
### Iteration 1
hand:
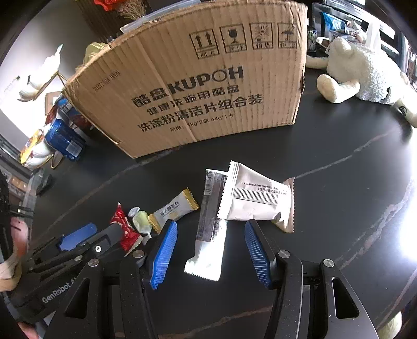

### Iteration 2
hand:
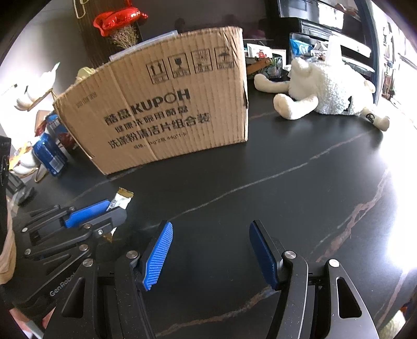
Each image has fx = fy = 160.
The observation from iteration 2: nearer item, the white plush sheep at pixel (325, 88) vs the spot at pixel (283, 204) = spot at pixel (283, 204)
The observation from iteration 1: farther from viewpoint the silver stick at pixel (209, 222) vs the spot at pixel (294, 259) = silver stick at pixel (209, 222)
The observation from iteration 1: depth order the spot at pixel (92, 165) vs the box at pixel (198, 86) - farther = spot at pixel (92, 165)
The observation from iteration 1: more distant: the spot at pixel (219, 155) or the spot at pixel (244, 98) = spot at pixel (219, 155)
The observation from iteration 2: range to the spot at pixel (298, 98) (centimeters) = 25.4
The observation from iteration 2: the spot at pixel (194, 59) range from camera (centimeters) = 11.7
